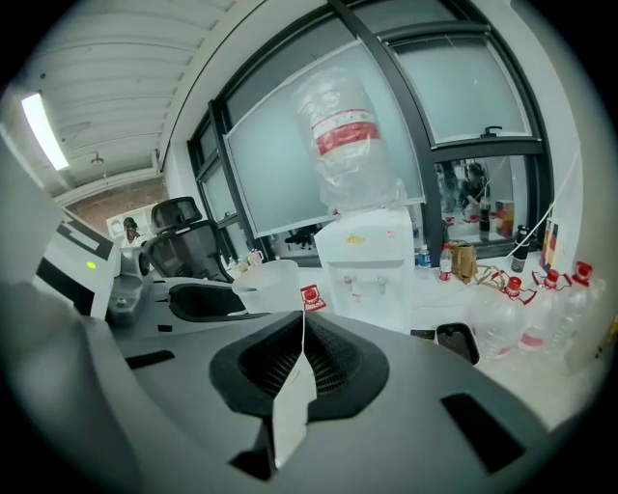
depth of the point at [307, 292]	74.4 centimeters.
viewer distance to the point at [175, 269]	73.8 centimeters.
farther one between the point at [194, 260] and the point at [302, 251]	The point at [302, 251].
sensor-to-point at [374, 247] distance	38.3 centimeters.
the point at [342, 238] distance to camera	42.8 centimeters.
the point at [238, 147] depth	129.0 centimeters.
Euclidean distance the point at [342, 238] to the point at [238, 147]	157.9 centimeters.
